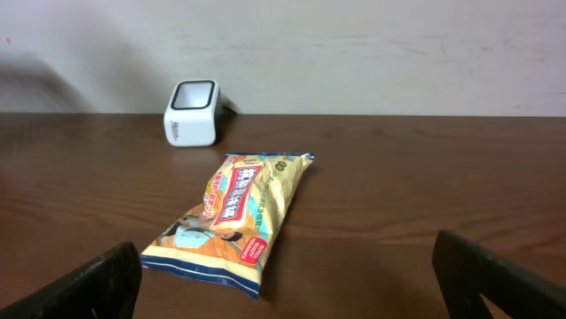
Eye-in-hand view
From the lens, the point at (227, 34) is about 20.9 inches away.
In terms of distance to the camera, between the point at (142, 224) and the point at (227, 134) the larger belongs to the point at (227, 134).
The point at (471, 45) and the point at (73, 106) differ in depth, and the closer of them is the point at (471, 45).
The depth of the point at (156, 205) is 15.0 inches.
The range from the camera to the point at (301, 16) is 19.6 inches.
A straight line from the point at (471, 45) to the point at (301, 16) would be 11.7 inches long.
